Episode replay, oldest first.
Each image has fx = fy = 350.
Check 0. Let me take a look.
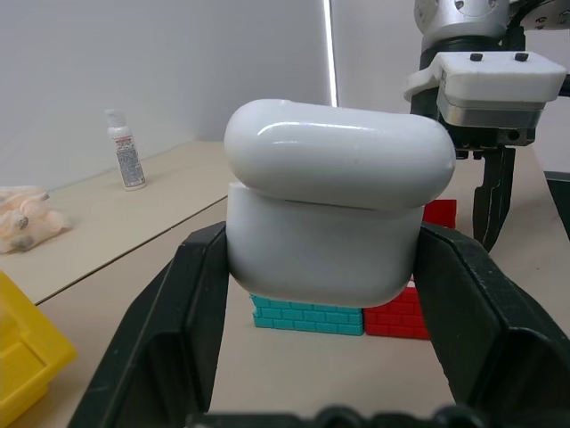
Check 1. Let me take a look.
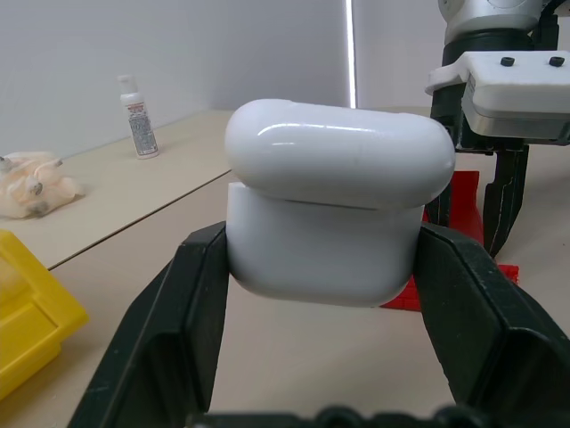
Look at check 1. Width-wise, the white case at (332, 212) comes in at 5 centimetres.
